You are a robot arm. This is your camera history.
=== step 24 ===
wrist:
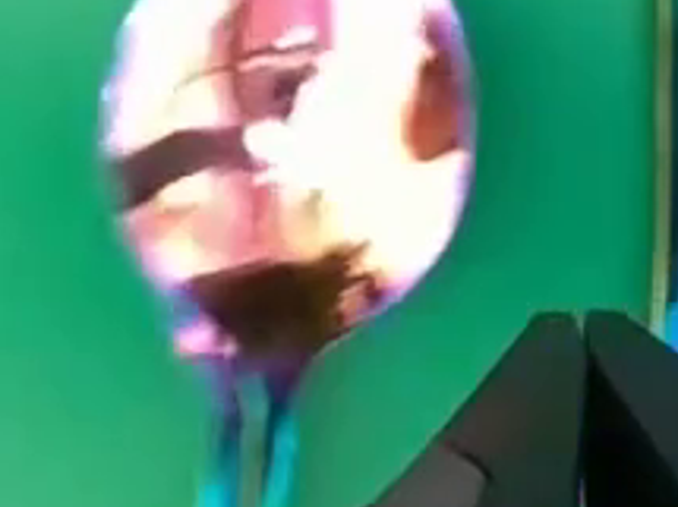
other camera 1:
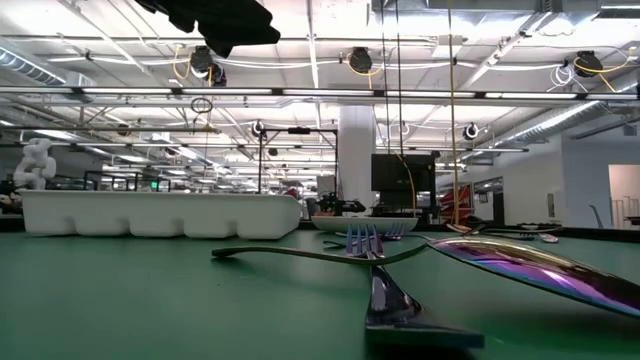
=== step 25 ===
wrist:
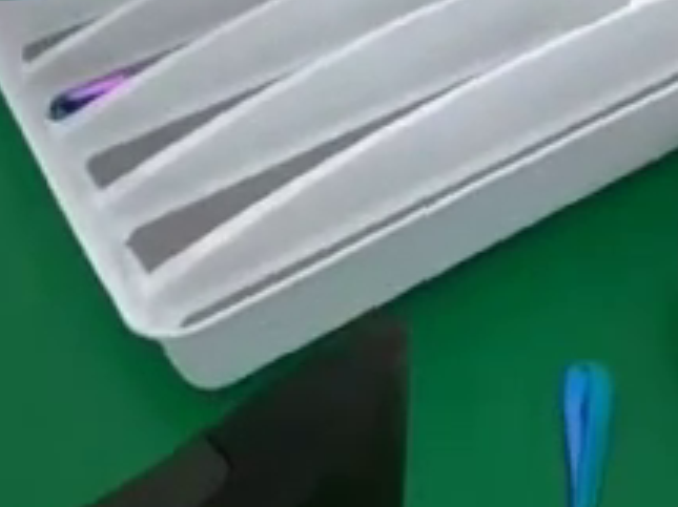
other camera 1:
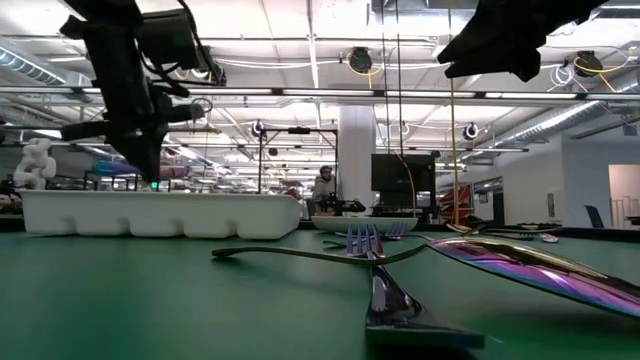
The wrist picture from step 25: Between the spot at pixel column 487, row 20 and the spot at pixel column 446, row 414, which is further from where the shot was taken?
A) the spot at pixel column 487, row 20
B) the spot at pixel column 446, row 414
A) the spot at pixel column 487, row 20
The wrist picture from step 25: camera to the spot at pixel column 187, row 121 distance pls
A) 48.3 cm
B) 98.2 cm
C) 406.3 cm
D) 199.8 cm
A) 48.3 cm
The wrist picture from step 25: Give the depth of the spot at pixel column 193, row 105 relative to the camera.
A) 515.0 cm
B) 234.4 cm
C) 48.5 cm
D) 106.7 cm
C) 48.5 cm
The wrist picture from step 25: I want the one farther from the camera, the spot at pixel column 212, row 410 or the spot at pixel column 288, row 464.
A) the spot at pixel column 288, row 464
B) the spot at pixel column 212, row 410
B) the spot at pixel column 212, row 410
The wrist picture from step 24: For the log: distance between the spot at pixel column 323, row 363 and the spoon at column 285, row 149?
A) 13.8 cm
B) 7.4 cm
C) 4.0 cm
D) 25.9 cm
C) 4.0 cm
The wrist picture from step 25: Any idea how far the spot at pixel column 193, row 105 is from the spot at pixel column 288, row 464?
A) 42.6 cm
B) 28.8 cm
A) 42.6 cm
